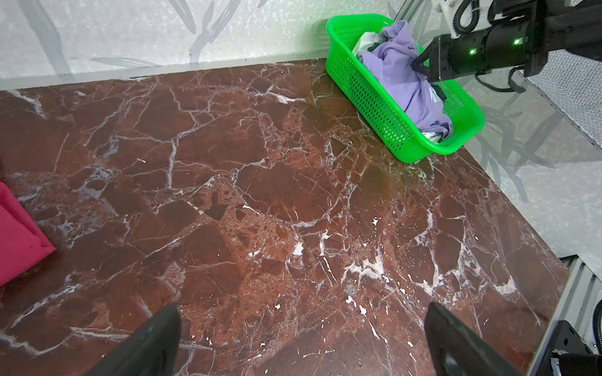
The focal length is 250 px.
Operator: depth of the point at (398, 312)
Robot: 38.0 cm
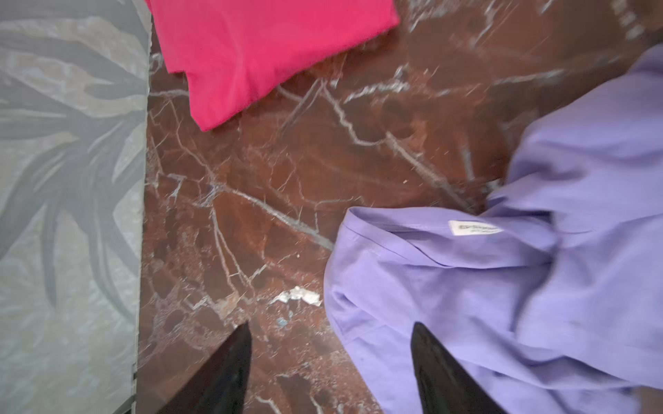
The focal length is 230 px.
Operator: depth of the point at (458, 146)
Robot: 18.5 cm
